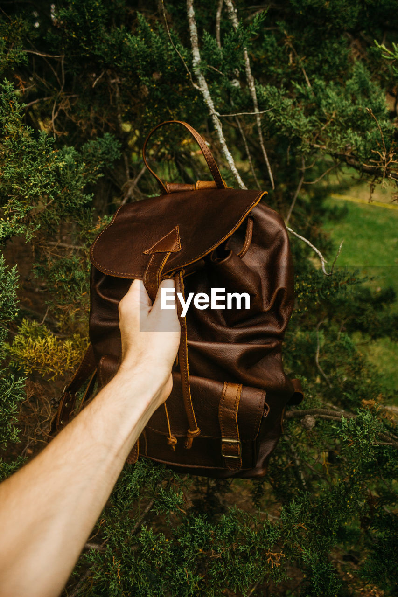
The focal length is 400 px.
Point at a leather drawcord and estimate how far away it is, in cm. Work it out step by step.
Position in the image: (184, 369)
Endpoints: (178, 272), (191, 445)
Span in pixels = √((191 - 178)² + (445 - 272)²) = 173 px
Physical span ≈ 21.7 cm
Depth = focal length · physical span / span in pixels = 400 · 21.7 / 173 = 50.2 cm
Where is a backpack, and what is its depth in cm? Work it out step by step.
Position in the image: (214, 338)
Endpoints: (178, 121), (217, 475)
Span in pixels = √((217 - 178)² + (475 - 121)²) = 356 px
Physical span ≈ 48.5 cm
Depth = focal length · physical span / span in pixels = 400 · 48.5 / 356 = 54.5 cm
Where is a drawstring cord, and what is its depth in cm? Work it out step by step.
Position in the image: (170, 435)
Endpoints: (164, 402), (173, 449)
Span in pixels = √((173 - 164)² + (449 - 402)²) = 48 px
Physical span ≈ 6.4 cm
Depth = focal length · physical span / span in pixels = 400 · 6.4 / 48 = 53.3 cm
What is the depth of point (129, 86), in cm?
76.6
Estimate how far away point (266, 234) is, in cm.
55.9
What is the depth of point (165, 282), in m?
0.49
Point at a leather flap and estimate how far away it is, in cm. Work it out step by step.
Position in the image: (170, 229)
Endpoints: (91, 258), (265, 193)
Span in pixels = √((265 - 91)² + (258 - 193)²) = 186 px
Physical span ≈ 25.1 cm
Depth = focal length · physical span / span in pixels = 400 · 25.1 / 186 = 54.0 cm
